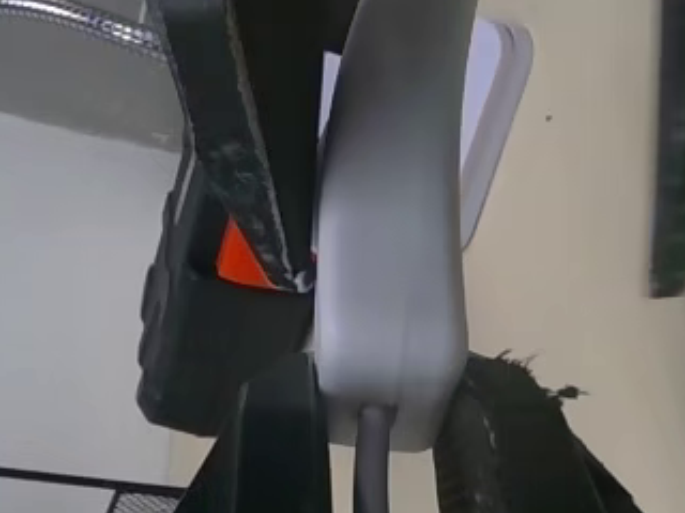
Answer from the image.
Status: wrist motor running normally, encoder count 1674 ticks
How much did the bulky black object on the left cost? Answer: I can't tell what it cost from a photo.
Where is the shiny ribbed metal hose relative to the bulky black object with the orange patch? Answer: The hose is above the black object, toward the top left of the view.
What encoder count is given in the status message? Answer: 1674 ticks
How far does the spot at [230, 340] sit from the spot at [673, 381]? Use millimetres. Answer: 257 mm.
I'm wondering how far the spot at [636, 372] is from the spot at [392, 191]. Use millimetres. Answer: 109 mm.
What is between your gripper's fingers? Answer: A smooth, pale grey object with a cord coming out of its end is between my fingers.
